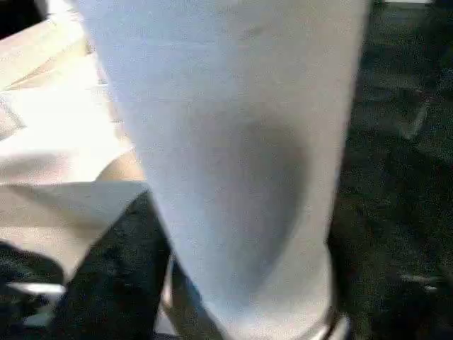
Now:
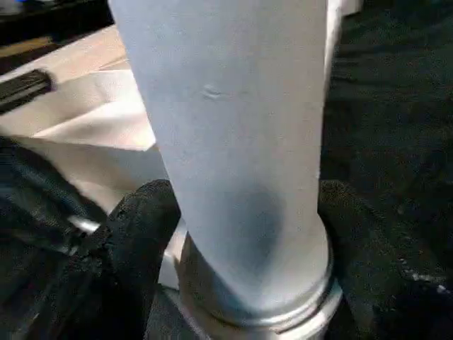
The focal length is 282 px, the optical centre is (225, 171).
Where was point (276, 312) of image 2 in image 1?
out of view
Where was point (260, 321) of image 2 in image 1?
out of view
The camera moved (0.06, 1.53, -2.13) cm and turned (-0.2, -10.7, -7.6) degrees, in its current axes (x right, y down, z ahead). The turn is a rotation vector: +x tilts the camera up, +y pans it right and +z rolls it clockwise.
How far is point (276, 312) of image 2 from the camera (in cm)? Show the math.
Same point in image 1: out of view, so can't triangulate
Depth ≈ 7.6 cm
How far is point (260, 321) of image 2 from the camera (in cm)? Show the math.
Same point in image 1: out of view, so can't triangulate
Depth ≈ 7.7 cm
